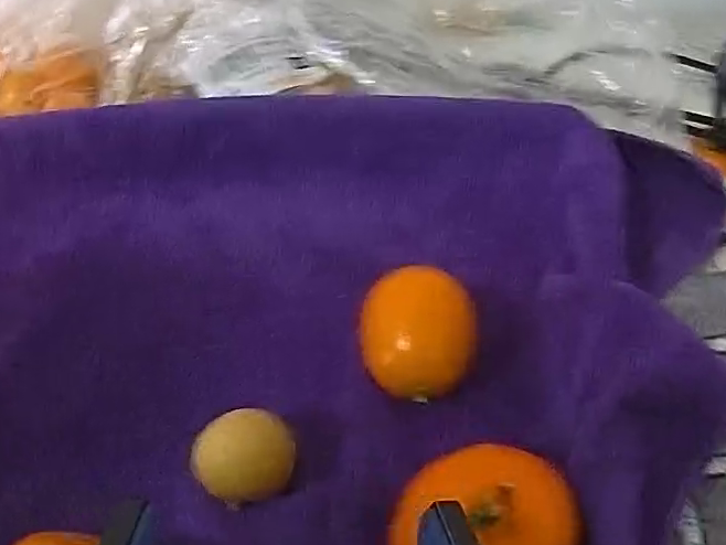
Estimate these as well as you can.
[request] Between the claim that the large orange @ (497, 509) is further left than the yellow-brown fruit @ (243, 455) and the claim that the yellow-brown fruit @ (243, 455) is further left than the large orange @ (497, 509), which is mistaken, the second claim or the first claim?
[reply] the first claim
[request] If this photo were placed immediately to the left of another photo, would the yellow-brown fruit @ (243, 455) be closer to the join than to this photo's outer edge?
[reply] no
